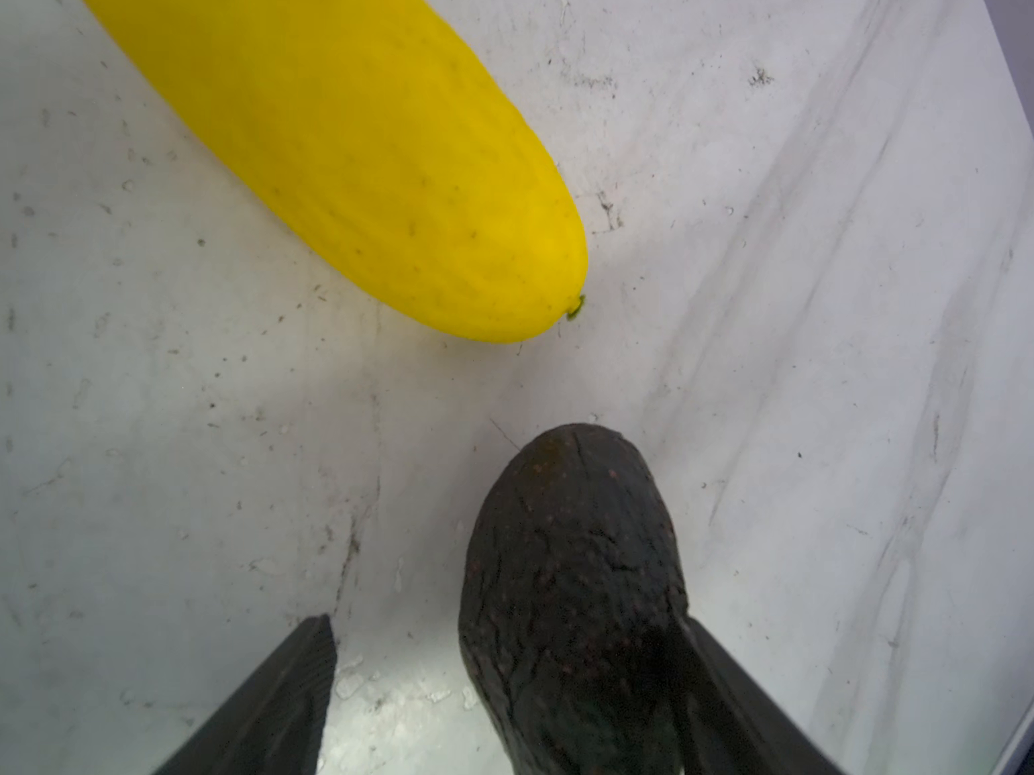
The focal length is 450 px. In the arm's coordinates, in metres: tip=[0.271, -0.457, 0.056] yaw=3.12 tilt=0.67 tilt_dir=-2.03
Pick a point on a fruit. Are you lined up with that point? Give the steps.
Fruit: pixel (335, 94)
Spot straight below the gripper: (500, 650)
Error right in the picture ~ -0.036 m
Error up in the picture ~ 0.095 m
Picture right, in the arm's axes = (cos(yaw), sin(yaw)) = (cos(3.12), sin(3.12)) = (-1.000, 0.022)
Picture up, in the arm's axes = (-sin(yaw), cos(yaw)) = (-0.022, -1.000)
Move = error right * picture right + error up * picture up = -0.036 * (-1.000, 0.022) + 0.095 * (-0.022, -1.000) = (0.034, -0.096) m
Goal = tip + move = (0.271, -0.457) + (0.034, -0.096) = (0.305, -0.553) m
Length of the move = sqrt(0.034**2 + (-0.096)**2) = 0.102 m
Lined up (within 0.02 m)? 0.102 >= 0.02, so no
